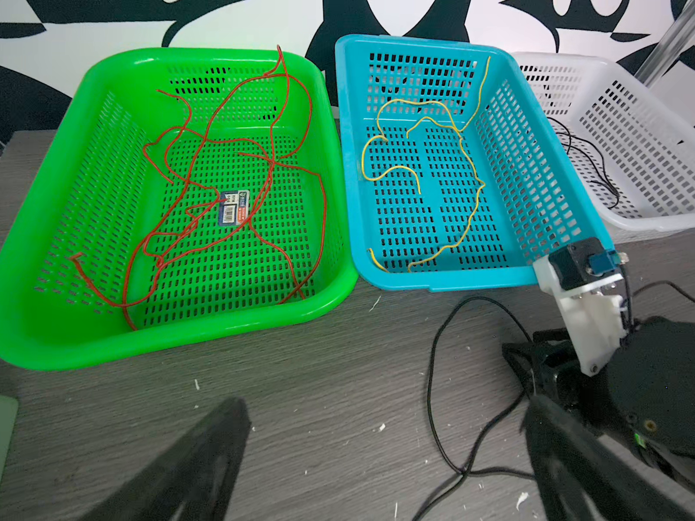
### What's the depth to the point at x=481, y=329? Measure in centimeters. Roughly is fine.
32 cm.

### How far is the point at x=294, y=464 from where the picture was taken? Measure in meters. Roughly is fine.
0.26 m.

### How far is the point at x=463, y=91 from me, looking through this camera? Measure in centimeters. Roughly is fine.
44 cm.

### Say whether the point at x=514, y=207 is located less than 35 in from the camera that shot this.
Yep.

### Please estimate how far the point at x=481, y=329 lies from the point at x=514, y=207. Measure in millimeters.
170 mm.

